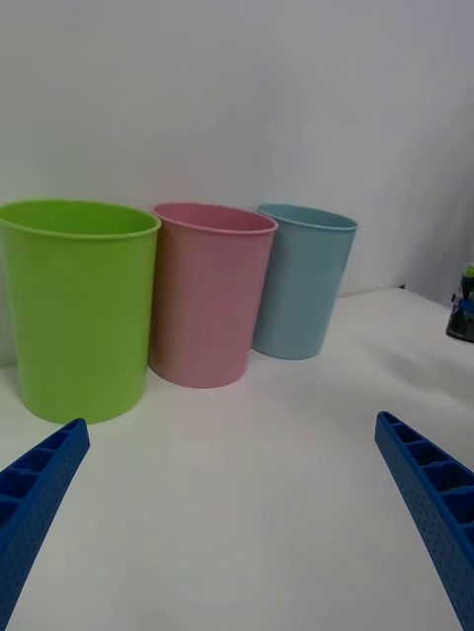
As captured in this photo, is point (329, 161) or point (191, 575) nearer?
point (191, 575)

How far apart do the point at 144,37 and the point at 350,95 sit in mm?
397

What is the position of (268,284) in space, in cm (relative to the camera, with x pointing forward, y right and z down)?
(60.9, 5.1, -5.2)

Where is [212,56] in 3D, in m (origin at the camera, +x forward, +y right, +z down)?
(0.518, -0.031, -0.352)

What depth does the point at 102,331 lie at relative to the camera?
1.335 feet

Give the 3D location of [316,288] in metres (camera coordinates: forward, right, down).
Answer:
(0.599, 0.125, -0.045)

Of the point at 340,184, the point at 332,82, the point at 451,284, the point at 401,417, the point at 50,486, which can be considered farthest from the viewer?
the point at 451,284

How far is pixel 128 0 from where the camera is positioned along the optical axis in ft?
1.44

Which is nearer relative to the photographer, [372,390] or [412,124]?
[372,390]

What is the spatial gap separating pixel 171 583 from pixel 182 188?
485mm

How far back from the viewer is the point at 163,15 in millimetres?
463

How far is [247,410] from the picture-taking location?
0.51 m

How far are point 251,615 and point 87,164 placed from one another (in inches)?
19.84

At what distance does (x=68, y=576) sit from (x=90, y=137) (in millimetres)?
462

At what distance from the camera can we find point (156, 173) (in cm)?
54.3

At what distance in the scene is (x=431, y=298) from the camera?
1.24 m

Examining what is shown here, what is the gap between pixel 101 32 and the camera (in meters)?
0.44

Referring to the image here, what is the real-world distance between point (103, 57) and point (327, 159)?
1.415 ft

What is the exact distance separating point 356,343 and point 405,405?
0.20 meters

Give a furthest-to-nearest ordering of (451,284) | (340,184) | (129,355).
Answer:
(451,284)
(340,184)
(129,355)

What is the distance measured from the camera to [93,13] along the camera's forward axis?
425 mm

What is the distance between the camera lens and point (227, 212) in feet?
1.90

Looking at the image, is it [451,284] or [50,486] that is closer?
[50,486]
